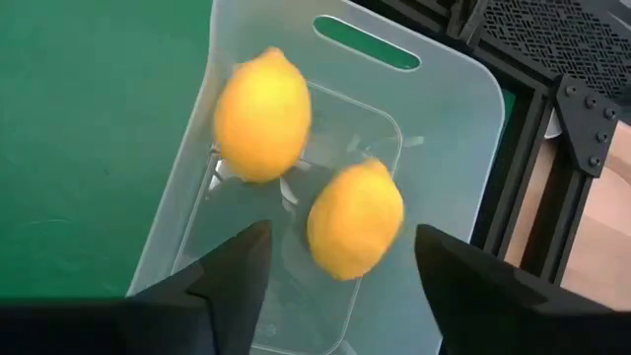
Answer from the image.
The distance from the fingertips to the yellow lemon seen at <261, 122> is 2.8 inches.
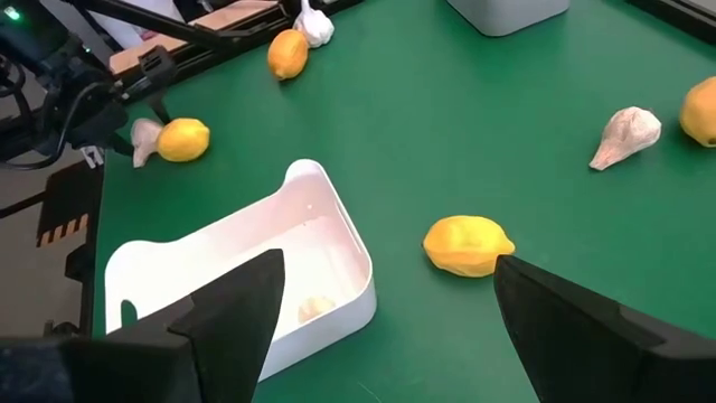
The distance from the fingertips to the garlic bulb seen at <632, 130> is 12.6 inches.
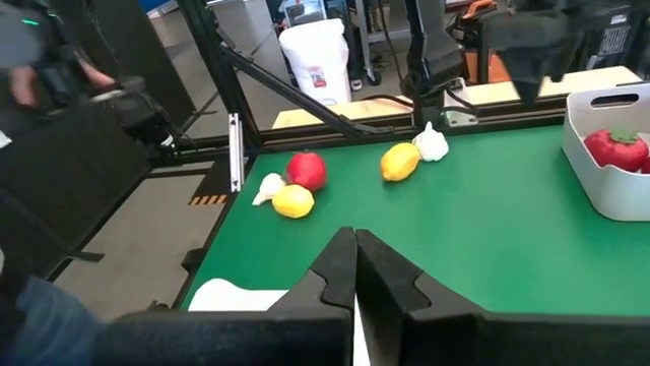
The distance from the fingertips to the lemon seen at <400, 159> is 17.0 inches.
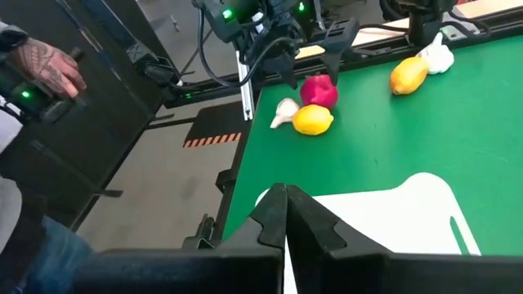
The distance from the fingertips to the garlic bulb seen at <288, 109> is 15.5 inches.
